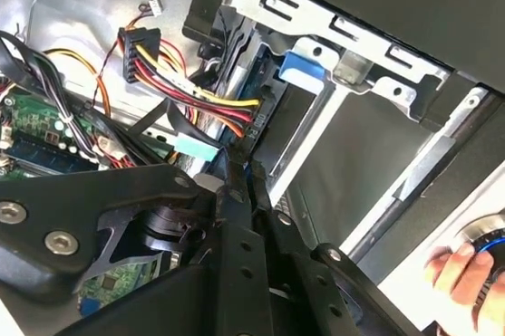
Fingers open to 3 centimeters. Is the blue plastic latch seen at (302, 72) too wide for them? -> No.
To bring the blue plastic latch to the small black connector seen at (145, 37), should the robot move it toward the left or the right side of the image? -> Left.
